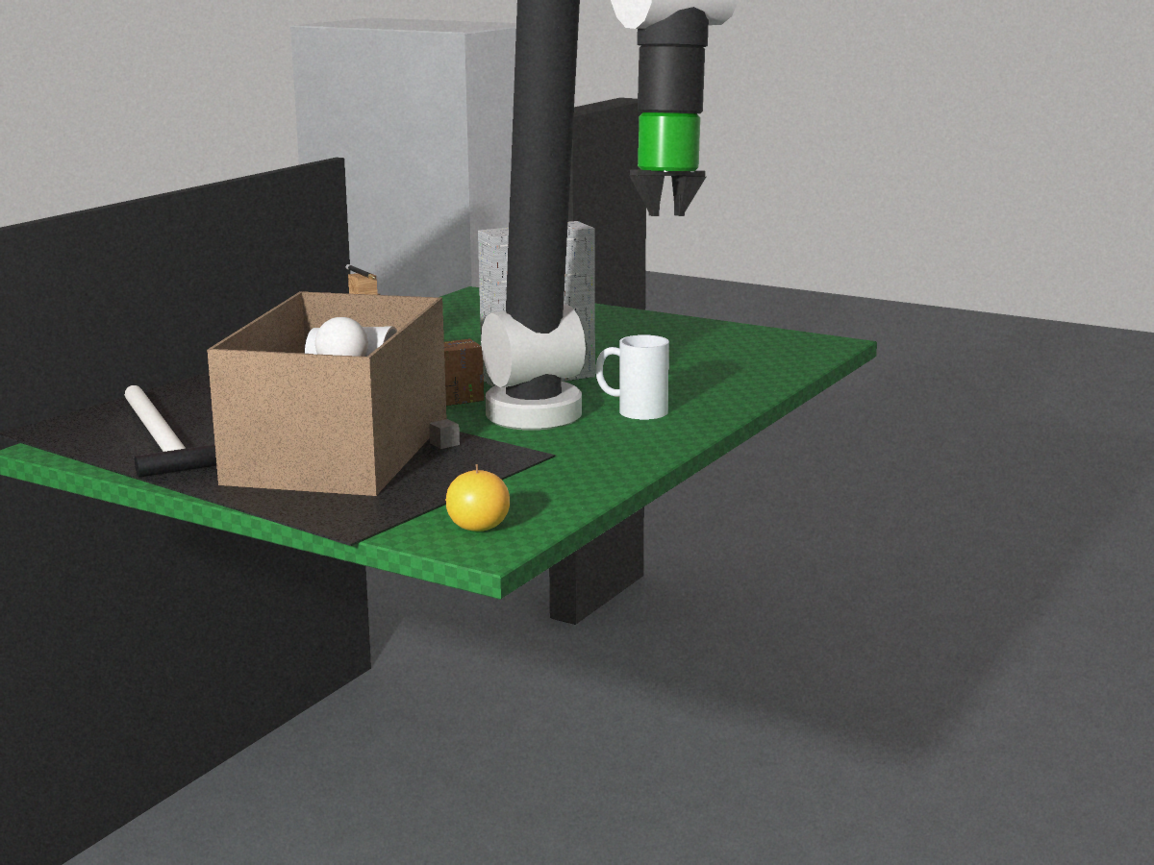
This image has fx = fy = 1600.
depth at the point at (607, 729) (centimeters) ... 311
the point at (955, 396) distance from lens (centimeters) ... 518
the mug at (639, 376) camera range (centimeters) ... 216
the block at (362, 284) depth estimate (centimeters) ... 232
camera depth of the ball at (341, 337) (centimeters) ... 200
camera depth of the point at (473, 331) (centimeters) ... 263
sensor-to-point at (488, 363) distance (centimeters) ... 217
the ball at (341, 337)–the block at (362, 284) distance (centimeters) ... 34
